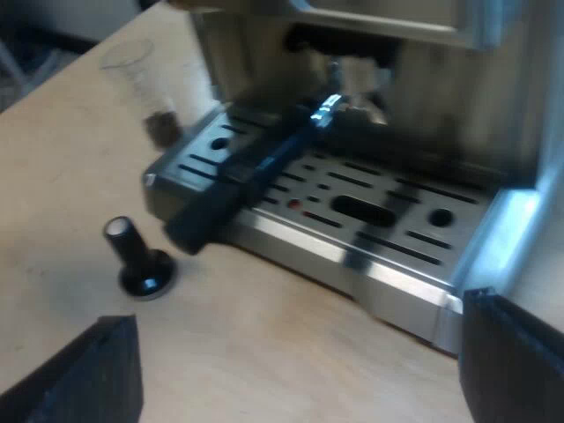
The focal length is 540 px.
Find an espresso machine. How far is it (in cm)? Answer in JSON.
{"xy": [520, 123], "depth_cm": 38.0}
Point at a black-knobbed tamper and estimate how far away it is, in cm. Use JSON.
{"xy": [139, 260], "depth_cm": 45.1}
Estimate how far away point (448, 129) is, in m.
0.417
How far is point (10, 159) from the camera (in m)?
0.653
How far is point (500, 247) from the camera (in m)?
0.376
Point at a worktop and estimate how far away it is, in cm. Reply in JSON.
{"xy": [264, 352], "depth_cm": 41.1}
